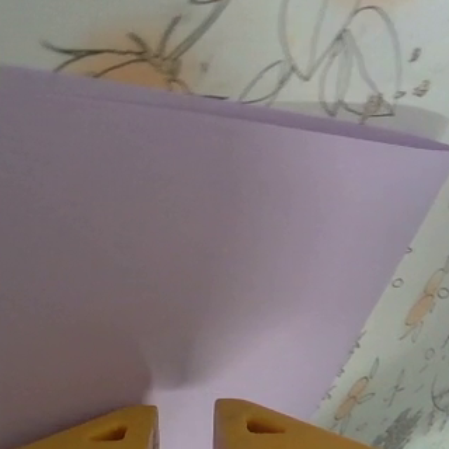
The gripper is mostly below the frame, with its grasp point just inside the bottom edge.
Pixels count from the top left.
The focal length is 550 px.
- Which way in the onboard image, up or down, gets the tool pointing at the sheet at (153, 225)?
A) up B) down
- A
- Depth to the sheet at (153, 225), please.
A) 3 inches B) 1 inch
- A
